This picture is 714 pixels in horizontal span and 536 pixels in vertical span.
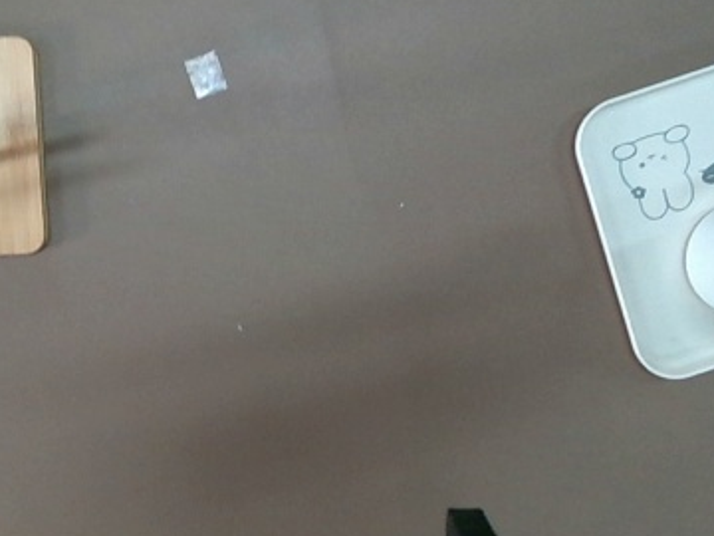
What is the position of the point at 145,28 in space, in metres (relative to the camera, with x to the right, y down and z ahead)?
(-0.155, -0.176, 0.545)

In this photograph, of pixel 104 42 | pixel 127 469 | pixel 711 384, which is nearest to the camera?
pixel 104 42

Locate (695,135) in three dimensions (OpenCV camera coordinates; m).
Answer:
(0.250, -0.099, 0.599)

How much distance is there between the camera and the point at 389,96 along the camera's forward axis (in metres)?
0.571

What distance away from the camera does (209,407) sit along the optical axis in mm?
586

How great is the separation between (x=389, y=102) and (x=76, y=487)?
380 millimetres

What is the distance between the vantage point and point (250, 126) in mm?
563

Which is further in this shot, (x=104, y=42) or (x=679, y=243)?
(x=679, y=243)

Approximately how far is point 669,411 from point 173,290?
0.393 metres

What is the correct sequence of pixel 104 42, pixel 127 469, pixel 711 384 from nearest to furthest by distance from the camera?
pixel 104 42
pixel 127 469
pixel 711 384

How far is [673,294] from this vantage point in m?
0.612

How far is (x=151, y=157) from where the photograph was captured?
55.7 centimetres

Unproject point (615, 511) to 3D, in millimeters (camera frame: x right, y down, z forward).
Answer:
(200, 189, 630)

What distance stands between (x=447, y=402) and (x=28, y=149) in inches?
14.49

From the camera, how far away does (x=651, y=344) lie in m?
0.613

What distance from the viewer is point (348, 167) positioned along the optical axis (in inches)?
22.61

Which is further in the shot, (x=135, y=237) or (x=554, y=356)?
(x=554, y=356)

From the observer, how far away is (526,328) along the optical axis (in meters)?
0.604

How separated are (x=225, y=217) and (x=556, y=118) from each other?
0.845 ft

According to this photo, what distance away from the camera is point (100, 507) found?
58.6 cm

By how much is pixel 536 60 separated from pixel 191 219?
0.282 metres

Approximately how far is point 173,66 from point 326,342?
0.774ft

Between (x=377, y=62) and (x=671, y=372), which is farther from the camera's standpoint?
(x=671, y=372)
